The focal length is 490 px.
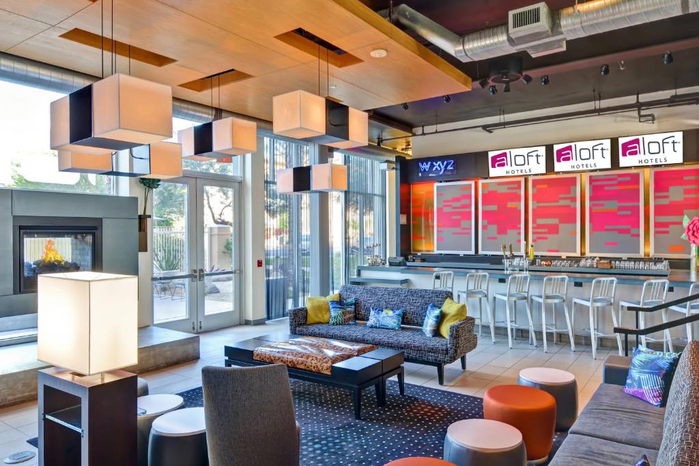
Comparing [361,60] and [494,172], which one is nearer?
[361,60]

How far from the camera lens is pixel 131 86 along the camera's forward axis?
3.26 meters

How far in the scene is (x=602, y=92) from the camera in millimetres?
8430

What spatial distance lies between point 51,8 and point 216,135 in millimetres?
1698

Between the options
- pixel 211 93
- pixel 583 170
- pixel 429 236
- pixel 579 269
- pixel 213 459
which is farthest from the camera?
pixel 429 236

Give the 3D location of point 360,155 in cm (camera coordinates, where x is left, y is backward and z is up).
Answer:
(-22, -1039, 165)

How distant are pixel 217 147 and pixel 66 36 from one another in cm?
162

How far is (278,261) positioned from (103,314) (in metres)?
7.22

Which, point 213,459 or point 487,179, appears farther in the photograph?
point 487,179

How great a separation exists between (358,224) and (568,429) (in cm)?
843

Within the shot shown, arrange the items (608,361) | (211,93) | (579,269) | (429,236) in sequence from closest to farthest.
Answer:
(608,361) → (211,93) → (579,269) → (429,236)

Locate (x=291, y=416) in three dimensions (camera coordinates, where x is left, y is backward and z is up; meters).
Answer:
(0.32, -2.71, -1.02)

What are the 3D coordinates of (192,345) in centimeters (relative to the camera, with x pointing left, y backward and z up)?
(200, -627, -144)

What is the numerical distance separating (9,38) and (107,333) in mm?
3610

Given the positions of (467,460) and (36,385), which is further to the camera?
(36,385)

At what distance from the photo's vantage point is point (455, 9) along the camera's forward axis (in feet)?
17.9

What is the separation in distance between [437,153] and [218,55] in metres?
6.94

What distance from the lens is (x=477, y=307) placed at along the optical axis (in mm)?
7902

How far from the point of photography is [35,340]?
19.2 ft

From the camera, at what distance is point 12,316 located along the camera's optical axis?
5625mm

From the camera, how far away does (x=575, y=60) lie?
20.6 feet

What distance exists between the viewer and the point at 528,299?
7055 mm

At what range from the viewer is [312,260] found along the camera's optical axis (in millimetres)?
8820
